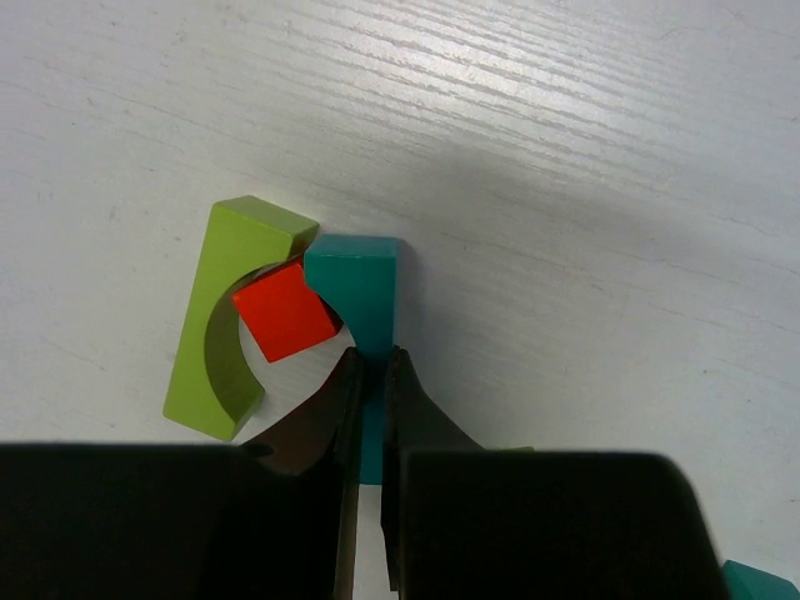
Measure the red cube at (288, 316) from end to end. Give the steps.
Actual size: about 2.5 cm
Edge pixels: (263, 274), (308, 348)
Size in pixels = sqrt((308 - 263)^2 + (348 - 274)^2) = 87 px
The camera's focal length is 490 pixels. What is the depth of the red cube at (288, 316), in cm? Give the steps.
Distance from the camera = focal length * actual size / size in pixels = 490 * 2.5 / 87 = 14.1 cm
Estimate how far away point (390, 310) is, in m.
0.135
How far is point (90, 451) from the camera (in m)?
0.034
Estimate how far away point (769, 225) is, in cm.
14.3
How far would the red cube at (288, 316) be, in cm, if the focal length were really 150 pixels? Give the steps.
Distance from the camera = focal length * actual size / size in pixels = 150 * 2.5 / 87 = 4.3 cm
